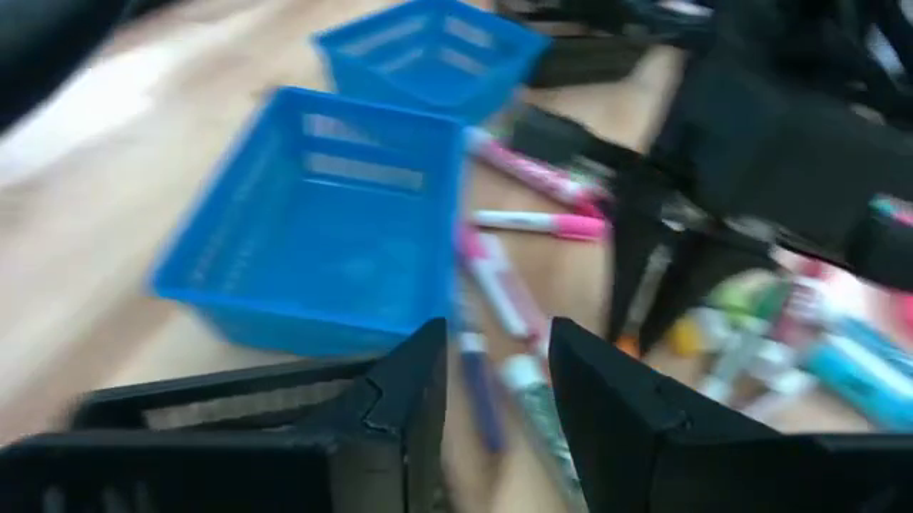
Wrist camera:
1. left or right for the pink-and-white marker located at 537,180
right
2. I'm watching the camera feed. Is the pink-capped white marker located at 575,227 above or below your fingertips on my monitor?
Above.
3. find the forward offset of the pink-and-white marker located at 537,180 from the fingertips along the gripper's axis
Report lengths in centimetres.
23.4
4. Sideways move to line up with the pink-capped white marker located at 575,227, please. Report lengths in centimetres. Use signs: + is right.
6.6
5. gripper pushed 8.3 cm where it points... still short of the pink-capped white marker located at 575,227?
Yes.
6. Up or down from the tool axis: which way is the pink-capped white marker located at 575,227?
down
